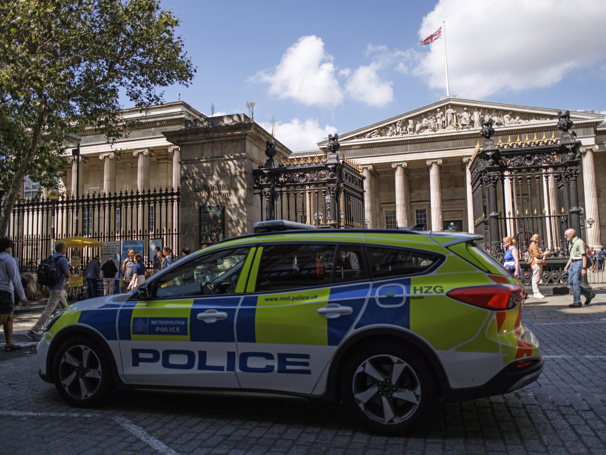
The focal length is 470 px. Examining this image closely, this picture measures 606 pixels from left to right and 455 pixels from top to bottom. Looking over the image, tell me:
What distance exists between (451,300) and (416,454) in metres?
1.05

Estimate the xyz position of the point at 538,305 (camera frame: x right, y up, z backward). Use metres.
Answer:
(5.57, -1.84, -11.18)

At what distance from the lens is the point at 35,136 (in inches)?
520

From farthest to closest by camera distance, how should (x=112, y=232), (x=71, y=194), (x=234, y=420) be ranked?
1. (x=71, y=194)
2. (x=112, y=232)
3. (x=234, y=420)

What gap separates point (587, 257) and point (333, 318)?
32.3 ft

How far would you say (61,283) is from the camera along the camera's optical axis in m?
8.25

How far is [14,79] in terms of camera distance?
40.9 feet

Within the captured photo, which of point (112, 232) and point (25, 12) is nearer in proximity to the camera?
point (25, 12)

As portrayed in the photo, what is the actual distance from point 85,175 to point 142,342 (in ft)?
150

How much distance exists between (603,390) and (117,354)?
448cm

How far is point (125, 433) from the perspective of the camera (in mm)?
3620

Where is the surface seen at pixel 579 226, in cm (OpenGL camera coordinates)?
(738, 2, -1266)

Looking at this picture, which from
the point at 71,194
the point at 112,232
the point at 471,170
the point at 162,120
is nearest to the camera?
the point at 471,170

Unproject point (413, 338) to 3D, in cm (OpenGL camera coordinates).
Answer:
(78, -78, -333)

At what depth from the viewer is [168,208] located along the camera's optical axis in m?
39.3

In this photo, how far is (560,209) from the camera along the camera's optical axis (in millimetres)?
13524

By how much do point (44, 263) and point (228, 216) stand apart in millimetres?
3858

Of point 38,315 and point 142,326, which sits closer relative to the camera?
point 142,326

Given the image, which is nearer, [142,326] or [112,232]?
[142,326]

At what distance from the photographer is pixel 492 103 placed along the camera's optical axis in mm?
41867

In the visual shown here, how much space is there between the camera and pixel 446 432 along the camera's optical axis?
11.6ft

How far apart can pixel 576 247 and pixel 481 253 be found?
8.40 metres

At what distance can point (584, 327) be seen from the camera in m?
8.06
